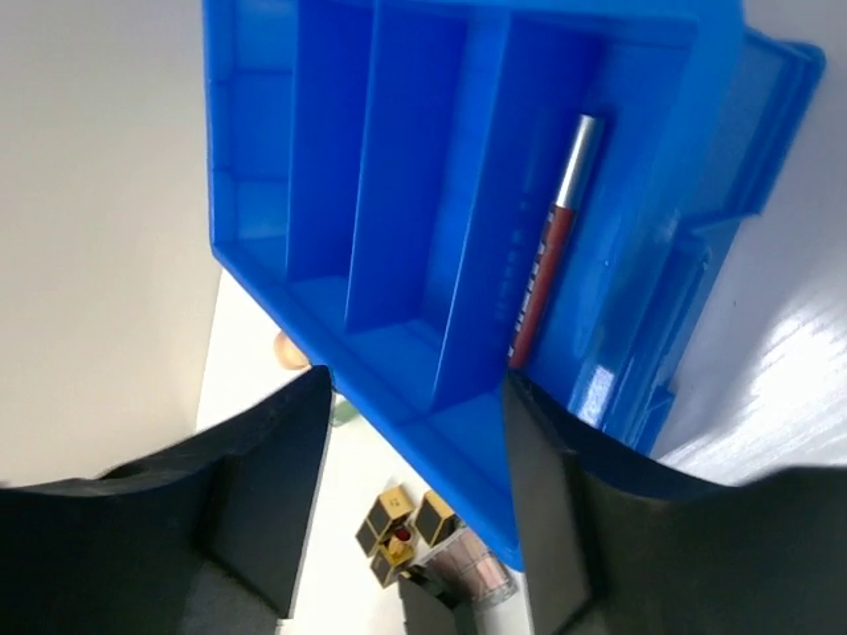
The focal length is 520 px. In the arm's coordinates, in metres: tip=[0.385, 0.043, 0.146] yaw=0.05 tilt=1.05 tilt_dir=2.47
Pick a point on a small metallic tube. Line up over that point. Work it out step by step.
Small metallic tube: pixel (589, 128)
Going straight down, the gripper lands at: (656, 311)
Offset right in the image ≈ -0.030 m
Offset up in the image ≈ 0.076 m
Image right, in the arm's axes = (cos(yaw), sin(yaw)) = (cos(0.05), sin(0.05)) = (0.999, 0.050)
Image up, in the arm's axes = (-sin(yaw), cos(yaw)) = (-0.050, 0.999)
Move = offset right · image right + offset up · image up = -0.030 · (0.999, 0.050) + 0.076 · (-0.050, 0.999) = (-0.034, 0.074) m
Goal = tip + move = (0.385, 0.043) + (-0.034, 0.074) = (0.351, 0.117) m
Length of the move = √((-0.034)² + 0.074²) = 0.081 m
Lined up already (within 0.02 m)? 0.081 ≥ 0.02, so no
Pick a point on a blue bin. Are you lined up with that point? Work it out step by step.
Blue bin: pixel (389, 135)
Going straight down, the gripper lands at: (656, 311)
Offset right in the image ≈ -0.126 m
Offset up in the image ≈ 0.076 m
Image right, in the arm's axes = (cos(yaw), sin(yaw)) = (cos(0.05), sin(0.05)) = (0.999, 0.050)
Image up, in the arm's axes = (-sin(yaw), cos(yaw)) = (-0.050, 0.999)
Move = offset right · image right + offset up · image up = -0.126 · (0.999, 0.050) + 0.076 · (-0.050, 0.999) = (-0.130, 0.070) m
Goal = tip + move = (0.385, 0.043) + (-0.130, 0.070) = (0.255, 0.113) m
Length of the move = √((-0.130)² + 0.070²) = 0.148 m
Lined up (within 0.02 m)? 0.148 ≥ 0.02, so no
